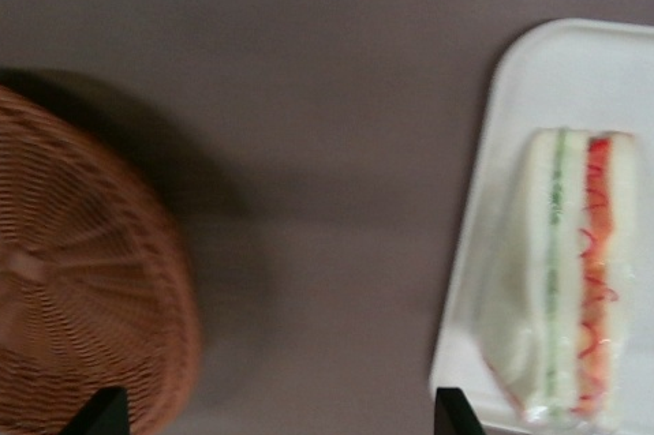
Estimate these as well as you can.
The reddish-brown wicker basket seen at (21,257) is the destination. Which way should the sandwich seen at (571,273) be pushed: left or right?
A. left B. right

A.

Would the sandwich seen at (571,273) be narrow enough for fingers opened to 200mm?
A. Yes B. No

A.

With respect to the camera, is the reddish-brown wicker basket seen at (21,257) moved farther or closer when it's brought to the sandwich seen at (571,273)?
A. closer B. farther

A.

